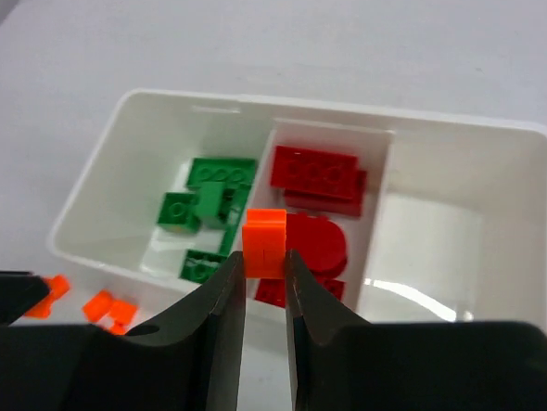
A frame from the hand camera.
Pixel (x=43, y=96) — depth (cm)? around 45.8 centimeters
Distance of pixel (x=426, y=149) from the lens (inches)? around 9.6 inches
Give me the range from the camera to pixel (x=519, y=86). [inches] around 12.6 inches
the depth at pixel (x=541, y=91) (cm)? around 31.4 centimeters
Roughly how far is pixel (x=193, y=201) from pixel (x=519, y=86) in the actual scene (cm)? around 30.5 centimeters
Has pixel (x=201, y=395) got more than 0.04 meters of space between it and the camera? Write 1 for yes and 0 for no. 1
